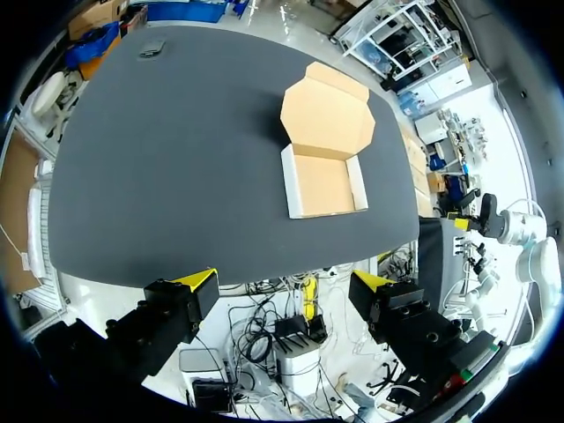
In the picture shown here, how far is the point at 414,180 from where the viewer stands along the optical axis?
1.256 meters

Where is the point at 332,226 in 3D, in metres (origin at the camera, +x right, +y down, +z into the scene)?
(0.111, 0.046, 0.411)

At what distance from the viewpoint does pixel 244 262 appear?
30.9 cm

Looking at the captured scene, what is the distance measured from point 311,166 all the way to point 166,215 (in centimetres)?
31.0

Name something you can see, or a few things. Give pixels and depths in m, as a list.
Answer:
- box [324,183]: 0.416 m

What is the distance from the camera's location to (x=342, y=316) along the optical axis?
1.337 m

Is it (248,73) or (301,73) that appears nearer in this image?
(248,73)

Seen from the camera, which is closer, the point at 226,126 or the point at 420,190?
the point at 226,126

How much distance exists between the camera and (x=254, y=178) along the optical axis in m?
0.342

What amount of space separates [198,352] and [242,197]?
3.097ft

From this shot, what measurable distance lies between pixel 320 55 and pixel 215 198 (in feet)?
8.716

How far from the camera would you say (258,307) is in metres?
0.923

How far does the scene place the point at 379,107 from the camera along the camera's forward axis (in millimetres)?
665

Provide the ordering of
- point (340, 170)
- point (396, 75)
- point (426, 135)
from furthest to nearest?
point (426, 135), point (396, 75), point (340, 170)

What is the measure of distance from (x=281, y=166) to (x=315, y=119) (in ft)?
0.397

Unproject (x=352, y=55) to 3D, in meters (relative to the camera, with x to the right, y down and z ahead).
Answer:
(1.214, -2.682, 2.332)

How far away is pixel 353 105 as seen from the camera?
0.363m

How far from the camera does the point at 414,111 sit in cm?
270.3
